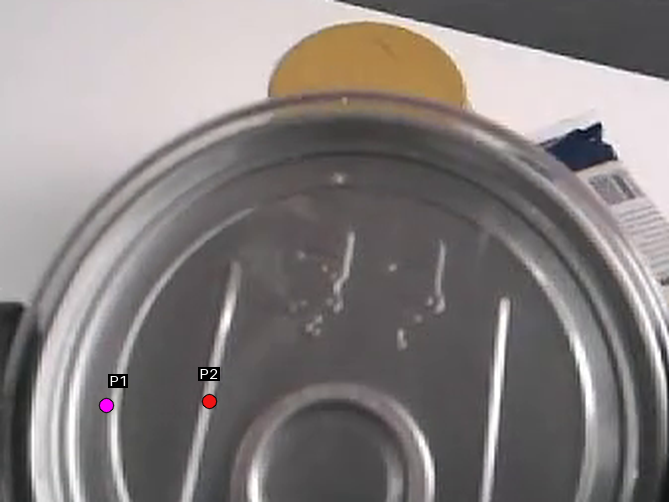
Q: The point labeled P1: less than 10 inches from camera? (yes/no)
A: Yes
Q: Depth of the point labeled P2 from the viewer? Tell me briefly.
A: Around 4.1 inches.
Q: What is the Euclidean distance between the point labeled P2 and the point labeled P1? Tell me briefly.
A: My estimate is 0.4 inches.
